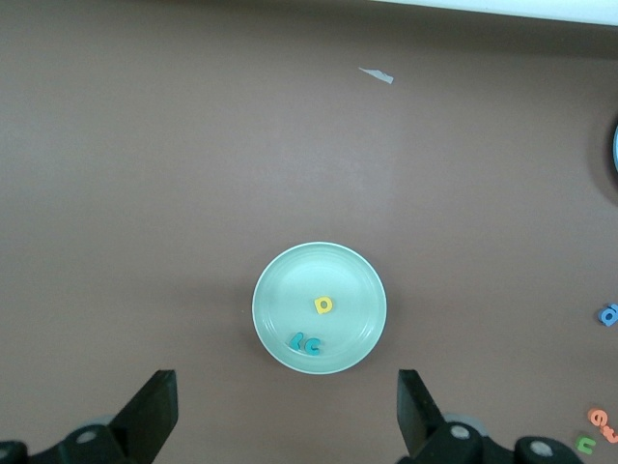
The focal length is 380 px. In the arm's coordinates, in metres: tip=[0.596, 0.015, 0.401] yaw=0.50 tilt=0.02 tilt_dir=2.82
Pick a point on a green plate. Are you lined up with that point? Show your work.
Green plate: at (312, 271)
Going straight down, the gripper lands at: (309, 258)
Error right in the image ≈ 0.004 m
Error up in the image ≈ -0.020 m
Image right, in the arm's axes = (cos(yaw), sin(yaw)) = (cos(0.50), sin(0.50)) = (0.878, 0.479)
Image up, in the arm's axes = (-sin(yaw), cos(yaw)) = (-0.479, 0.878)
Move = error right · image right + error up · image up = 0.004 · (0.878, 0.479) + (-0.020) · (-0.479, 0.878) = (0.013, -0.016) m
Goal = tip + move = (0.596, 0.015) + (0.013, -0.016) = (0.609, -0.001) m
Length of the move = √(0.013² + (-0.016)²) = 0.021 m
Lined up (within 0.02 m)? 0.021 ≥ 0.02, so no
